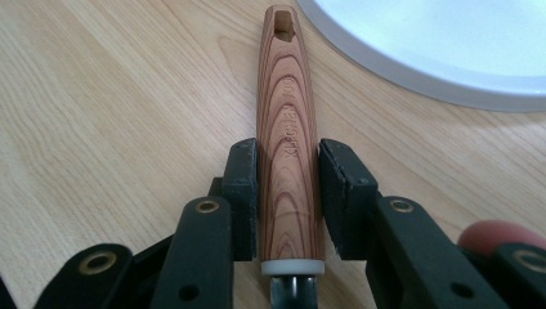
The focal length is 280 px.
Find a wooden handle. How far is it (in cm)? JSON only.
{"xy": [290, 225], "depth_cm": 7.9}
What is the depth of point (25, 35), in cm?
14.2
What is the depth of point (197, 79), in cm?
13.3
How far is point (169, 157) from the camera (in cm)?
11.7
